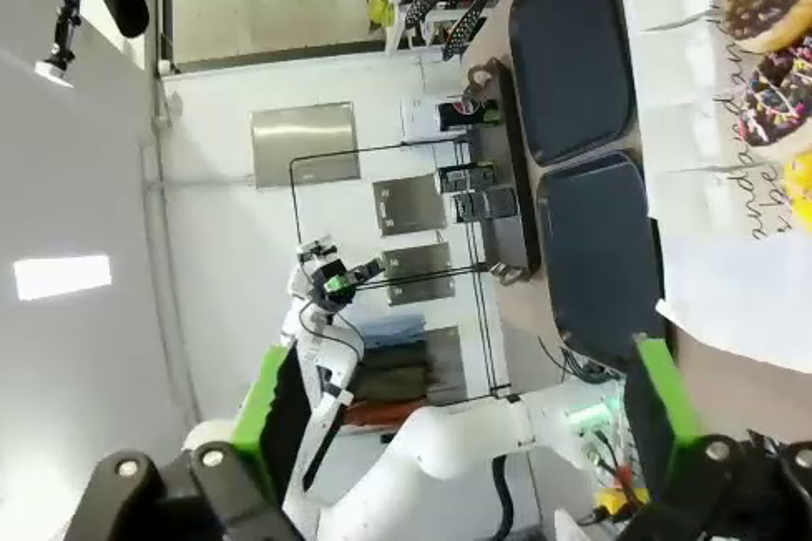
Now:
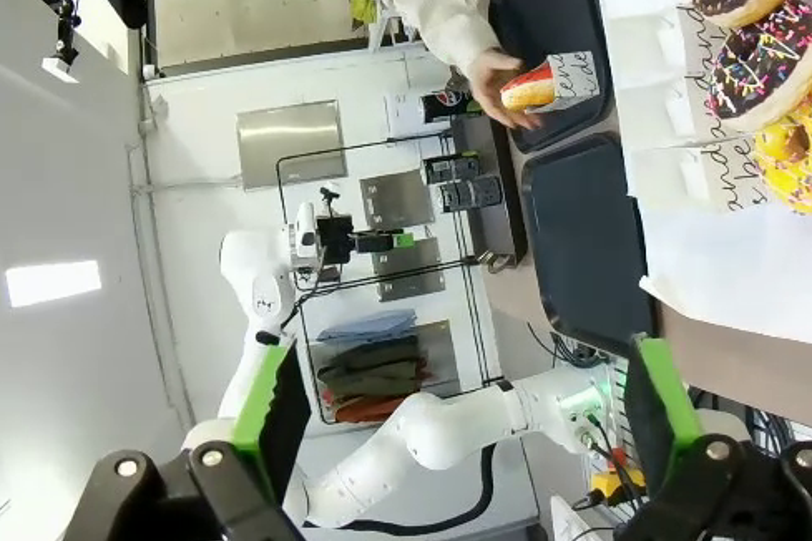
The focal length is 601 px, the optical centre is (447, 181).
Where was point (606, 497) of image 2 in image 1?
[612, 513]
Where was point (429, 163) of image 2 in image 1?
[443, 172]
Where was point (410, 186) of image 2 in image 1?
[424, 192]
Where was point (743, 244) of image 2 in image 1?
[765, 273]
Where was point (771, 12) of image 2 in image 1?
[803, 36]
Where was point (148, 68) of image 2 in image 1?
[164, 64]
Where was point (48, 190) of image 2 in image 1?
[60, 183]
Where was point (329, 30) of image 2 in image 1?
[346, 32]
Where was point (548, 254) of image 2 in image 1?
[562, 269]
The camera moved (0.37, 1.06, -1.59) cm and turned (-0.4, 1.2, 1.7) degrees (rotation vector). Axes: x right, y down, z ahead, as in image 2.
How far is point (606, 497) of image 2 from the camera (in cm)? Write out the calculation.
In image 1: (612, 513)
Lens distortion: too large to triangulate
Estimated depth ≈ 98.1 cm
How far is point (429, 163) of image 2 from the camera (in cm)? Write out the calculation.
In image 1: (443, 172)
Lens distortion: small
With the camera's turn undone = (443, 172) rotated by (0.4, -1.2, -1.7) degrees = (430, 168)
Parallax in y = 168 − 163 = 5 px, too small to triangulate
Estimated depth ≈ 115.5 cm
